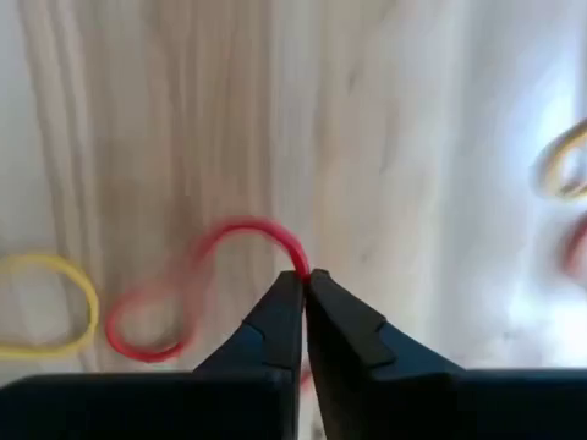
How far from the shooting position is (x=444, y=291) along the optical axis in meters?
0.153

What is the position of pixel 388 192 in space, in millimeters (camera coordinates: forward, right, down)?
(132, 31, -9)

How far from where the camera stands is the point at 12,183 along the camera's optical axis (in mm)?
100

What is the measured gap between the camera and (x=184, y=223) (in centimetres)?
11.6

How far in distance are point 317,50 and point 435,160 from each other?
0.176ft

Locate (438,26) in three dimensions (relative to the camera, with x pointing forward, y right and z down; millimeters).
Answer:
(118, 42, -57)

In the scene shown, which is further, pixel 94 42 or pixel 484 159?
pixel 484 159

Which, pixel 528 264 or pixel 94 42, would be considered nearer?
pixel 94 42

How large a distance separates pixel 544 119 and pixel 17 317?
7.12 inches

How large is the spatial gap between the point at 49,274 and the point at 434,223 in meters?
0.125

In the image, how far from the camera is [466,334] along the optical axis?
164 millimetres

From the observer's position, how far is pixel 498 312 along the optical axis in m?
0.165

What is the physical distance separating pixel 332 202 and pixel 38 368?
0.106 m

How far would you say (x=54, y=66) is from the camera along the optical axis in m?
0.094

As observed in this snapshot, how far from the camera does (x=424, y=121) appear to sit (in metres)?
0.127

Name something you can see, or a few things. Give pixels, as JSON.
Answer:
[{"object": "thin red rubber band", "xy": [191, 291]}]

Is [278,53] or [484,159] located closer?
[278,53]

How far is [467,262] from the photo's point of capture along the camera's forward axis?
152 mm
